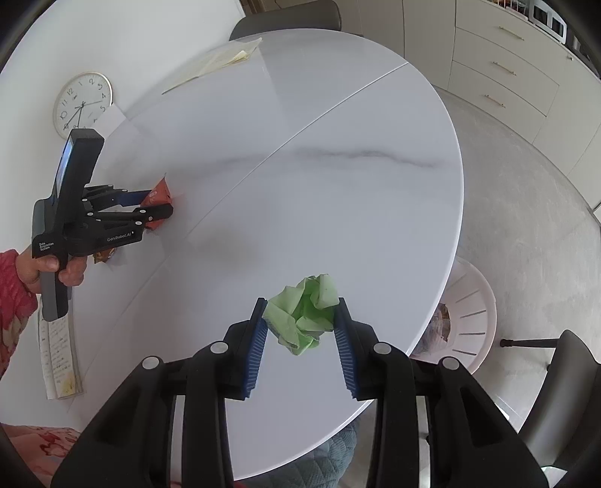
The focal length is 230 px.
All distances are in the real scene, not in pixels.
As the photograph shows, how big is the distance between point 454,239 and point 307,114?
239mm

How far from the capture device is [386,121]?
24.5 cm

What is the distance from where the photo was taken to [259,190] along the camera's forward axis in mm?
242

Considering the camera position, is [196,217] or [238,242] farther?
[196,217]

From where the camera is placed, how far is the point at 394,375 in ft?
0.204

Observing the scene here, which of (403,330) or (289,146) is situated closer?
(403,330)

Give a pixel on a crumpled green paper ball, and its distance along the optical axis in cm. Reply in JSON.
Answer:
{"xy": [306, 315], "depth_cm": 11.3}

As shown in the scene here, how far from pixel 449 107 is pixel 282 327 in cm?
185.3

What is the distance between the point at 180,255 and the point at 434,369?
25.1 centimetres

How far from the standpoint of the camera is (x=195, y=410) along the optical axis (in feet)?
0.156

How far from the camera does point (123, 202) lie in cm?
23.1

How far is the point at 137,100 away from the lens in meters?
0.573

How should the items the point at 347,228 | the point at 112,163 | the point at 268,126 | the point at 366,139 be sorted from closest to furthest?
1. the point at 347,228
2. the point at 366,139
3. the point at 268,126
4. the point at 112,163

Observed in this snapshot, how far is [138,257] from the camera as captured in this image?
0.251 m

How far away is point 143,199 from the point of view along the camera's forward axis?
255 mm

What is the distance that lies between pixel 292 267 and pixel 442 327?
0.461m

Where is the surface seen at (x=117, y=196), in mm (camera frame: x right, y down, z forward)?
(-230, -64, 219)

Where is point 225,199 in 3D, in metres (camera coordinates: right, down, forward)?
(-0.084, -0.054, 0.248)
